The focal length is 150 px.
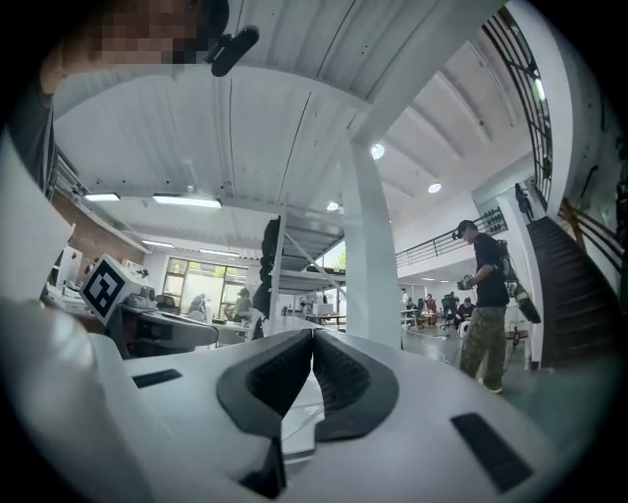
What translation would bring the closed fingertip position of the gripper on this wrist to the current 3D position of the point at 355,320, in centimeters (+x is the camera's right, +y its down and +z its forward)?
(21.8, 32.5, 65.0)

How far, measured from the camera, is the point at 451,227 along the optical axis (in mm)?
4744

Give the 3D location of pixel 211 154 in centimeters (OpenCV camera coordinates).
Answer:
(-132.3, -121.6, 141.6)

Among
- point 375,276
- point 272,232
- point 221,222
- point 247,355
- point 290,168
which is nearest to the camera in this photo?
point 247,355

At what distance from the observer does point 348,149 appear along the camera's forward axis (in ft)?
3.673

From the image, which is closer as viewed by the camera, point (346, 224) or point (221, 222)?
point (346, 224)

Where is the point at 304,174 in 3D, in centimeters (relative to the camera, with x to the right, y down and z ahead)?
(-16.7, -103.1, 183.0)

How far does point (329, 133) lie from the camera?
129.0 cm

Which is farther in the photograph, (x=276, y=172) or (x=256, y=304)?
(x=276, y=172)

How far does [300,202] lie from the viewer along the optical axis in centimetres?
238.7

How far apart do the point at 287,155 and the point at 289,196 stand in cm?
75.0

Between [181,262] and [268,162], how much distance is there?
16.686 feet

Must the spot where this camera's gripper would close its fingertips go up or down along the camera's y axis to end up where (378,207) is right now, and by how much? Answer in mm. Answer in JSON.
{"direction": "up", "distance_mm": 353}

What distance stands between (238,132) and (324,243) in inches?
59.68

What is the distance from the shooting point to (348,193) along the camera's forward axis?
3.415 ft

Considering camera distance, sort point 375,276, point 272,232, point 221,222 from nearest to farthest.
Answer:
1. point 375,276
2. point 272,232
3. point 221,222

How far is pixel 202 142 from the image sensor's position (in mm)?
1238

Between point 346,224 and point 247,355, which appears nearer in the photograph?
point 247,355

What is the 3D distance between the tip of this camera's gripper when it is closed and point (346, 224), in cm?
95.4

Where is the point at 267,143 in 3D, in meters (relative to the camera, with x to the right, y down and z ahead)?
(-0.556, -1.205, 1.389)

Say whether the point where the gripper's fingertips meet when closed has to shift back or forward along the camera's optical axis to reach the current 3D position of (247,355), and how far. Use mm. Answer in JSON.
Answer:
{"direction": "back", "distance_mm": 40}

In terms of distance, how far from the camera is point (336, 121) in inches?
45.80

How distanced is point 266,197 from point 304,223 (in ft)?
4.893

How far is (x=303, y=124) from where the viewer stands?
1199 millimetres

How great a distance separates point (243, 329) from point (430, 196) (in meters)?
8.271

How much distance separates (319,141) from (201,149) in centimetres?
144.4

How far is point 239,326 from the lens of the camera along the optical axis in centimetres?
229.0
